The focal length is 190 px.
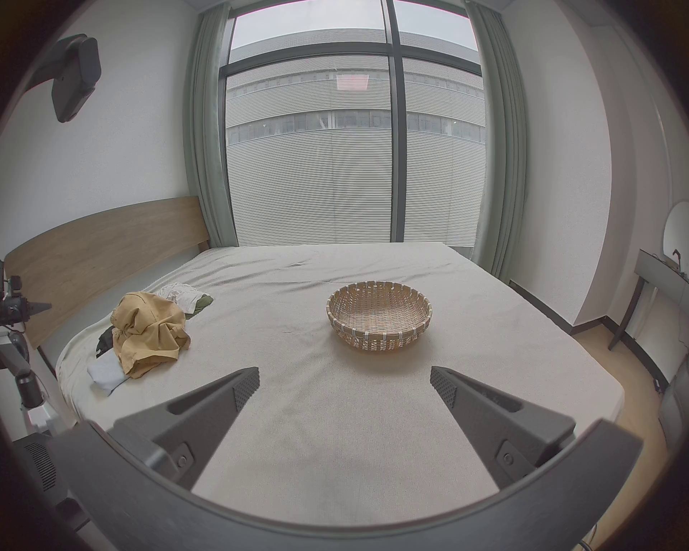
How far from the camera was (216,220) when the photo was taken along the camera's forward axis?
1.301m

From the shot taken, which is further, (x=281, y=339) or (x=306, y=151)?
(x=306, y=151)

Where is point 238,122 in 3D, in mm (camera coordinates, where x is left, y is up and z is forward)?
(884, 1282, 1138)

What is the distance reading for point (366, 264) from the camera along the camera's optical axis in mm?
954

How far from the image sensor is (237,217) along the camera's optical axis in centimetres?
143.2

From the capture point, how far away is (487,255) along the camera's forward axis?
1289 mm

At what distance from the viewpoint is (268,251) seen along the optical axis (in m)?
1.260

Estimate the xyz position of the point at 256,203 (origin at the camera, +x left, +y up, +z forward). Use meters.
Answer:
(0.723, 0.599, 1.397)

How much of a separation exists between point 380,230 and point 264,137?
4.020 ft

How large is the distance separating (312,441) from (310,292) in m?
0.513

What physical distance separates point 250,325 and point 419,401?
495 millimetres

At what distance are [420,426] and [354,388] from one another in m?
0.142

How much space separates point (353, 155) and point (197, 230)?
54.19 inches

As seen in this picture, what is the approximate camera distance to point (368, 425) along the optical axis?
262mm

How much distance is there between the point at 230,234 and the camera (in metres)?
1.387

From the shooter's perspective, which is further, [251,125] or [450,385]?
[251,125]

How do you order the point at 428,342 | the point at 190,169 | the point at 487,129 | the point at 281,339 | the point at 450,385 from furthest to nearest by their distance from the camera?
1. the point at 190,169
2. the point at 487,129
3. the point at 281,339
4. the point at 428,342
5. the point at 450,385

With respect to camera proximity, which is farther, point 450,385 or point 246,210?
point 246,210

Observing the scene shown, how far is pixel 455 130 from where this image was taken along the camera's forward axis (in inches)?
41.40

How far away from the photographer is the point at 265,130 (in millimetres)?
1177

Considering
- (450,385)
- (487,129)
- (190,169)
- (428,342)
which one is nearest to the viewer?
(450,385)

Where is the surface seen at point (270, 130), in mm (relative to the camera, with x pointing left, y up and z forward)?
(584, 1153, 1180)

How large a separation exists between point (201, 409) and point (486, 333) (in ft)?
1.977
